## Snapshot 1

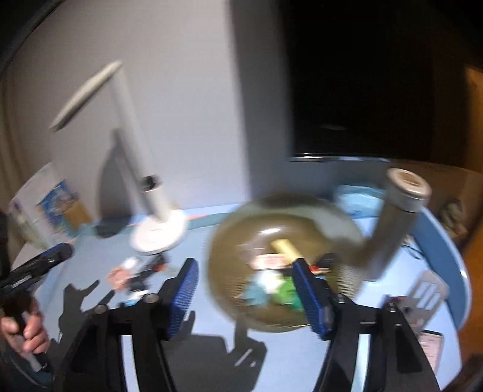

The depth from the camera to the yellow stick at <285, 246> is 36.7 cm.
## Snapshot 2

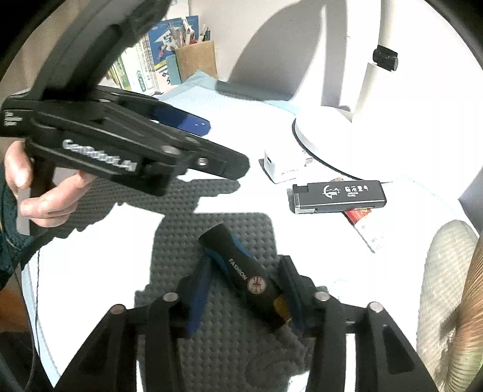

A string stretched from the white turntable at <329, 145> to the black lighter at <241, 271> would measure 16.0 cm.
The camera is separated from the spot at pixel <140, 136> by 6.6 cm.
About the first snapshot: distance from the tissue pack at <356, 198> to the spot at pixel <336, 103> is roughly 24.7 cm
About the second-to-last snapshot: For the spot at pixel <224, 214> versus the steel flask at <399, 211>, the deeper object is the spot at pixel <224, 214>.
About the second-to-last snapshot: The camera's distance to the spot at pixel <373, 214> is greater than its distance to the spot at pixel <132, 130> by 8.6 cm.
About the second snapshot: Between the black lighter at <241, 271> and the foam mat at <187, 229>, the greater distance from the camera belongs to the foam mat.
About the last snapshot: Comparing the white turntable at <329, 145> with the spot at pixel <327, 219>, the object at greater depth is the white turntable at <329, 145>.
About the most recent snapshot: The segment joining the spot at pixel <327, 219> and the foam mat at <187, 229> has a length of 11.6 cm.
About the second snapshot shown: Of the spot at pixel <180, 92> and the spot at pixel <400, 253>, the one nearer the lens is the spot at pixel <400, 253>.
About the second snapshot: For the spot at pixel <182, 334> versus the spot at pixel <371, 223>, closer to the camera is the spot at pixel <182, 334>.
